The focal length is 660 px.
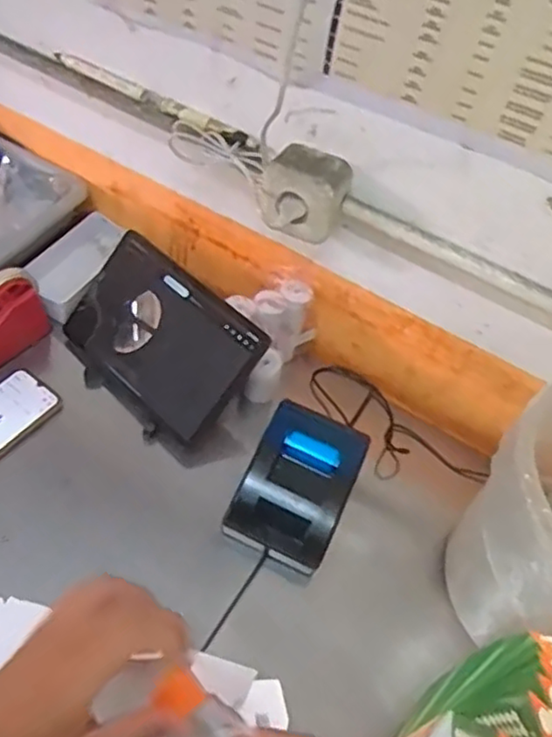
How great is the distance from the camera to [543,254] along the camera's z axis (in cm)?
65.1

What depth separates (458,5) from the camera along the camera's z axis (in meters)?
0.544

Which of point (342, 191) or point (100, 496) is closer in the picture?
point (342, 191)

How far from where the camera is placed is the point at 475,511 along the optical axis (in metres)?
0.695

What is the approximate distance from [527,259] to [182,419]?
40.9 centimetres

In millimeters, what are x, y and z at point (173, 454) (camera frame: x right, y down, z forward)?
(-128, 106, 800)

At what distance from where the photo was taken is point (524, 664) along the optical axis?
500mm

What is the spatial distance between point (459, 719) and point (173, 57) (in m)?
0.690

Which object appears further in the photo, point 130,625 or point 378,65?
point 378,65

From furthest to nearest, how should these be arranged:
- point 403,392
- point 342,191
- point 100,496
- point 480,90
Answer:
point 403,392
point 100,496
point 342,191
point 480,90

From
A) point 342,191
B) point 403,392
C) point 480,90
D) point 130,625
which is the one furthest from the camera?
point 403,392

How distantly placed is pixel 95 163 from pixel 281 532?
65.6 centimetres

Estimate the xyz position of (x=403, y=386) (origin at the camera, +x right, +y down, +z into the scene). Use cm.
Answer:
(15.9, 2.5, 87.1)

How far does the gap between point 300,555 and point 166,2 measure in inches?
23.12

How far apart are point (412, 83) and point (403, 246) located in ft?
0.554

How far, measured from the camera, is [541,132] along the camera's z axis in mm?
584

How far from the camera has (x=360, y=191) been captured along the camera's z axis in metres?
0.721

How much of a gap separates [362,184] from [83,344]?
1.285ft

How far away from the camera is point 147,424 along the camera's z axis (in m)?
0.796

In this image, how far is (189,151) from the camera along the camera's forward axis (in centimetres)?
74.9

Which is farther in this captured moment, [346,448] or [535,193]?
[346,448]

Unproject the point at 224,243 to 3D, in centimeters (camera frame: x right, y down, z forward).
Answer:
(-7.3, -16.7, 89.2)

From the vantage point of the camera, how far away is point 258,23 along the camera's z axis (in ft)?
2.093
